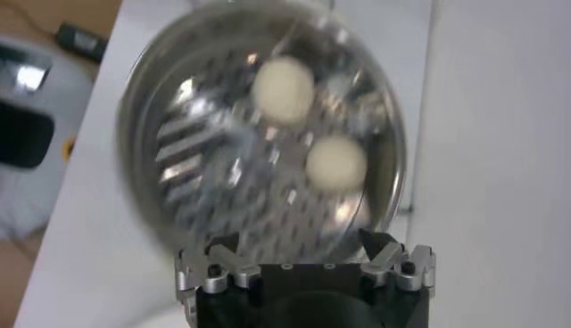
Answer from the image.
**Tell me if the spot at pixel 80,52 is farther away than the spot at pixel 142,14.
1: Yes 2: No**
1: Yes

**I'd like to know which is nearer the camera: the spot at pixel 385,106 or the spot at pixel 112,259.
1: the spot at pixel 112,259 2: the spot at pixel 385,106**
2: the spot at pixel 385,106

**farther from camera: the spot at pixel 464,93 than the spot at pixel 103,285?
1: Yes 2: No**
1: Yes

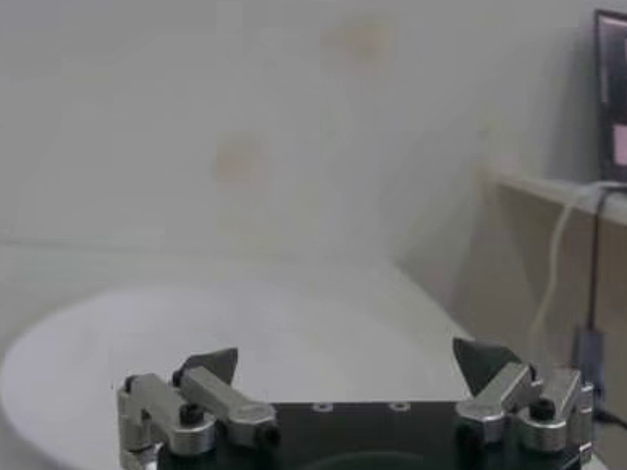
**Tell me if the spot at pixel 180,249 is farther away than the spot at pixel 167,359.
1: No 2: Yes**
2: Yes

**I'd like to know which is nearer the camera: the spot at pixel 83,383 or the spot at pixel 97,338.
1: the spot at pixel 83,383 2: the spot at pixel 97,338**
1: the spot at pixel 83,383

